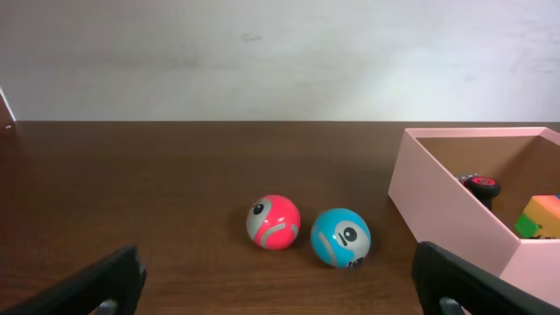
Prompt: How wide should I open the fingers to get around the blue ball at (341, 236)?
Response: approx. 57 millimeters

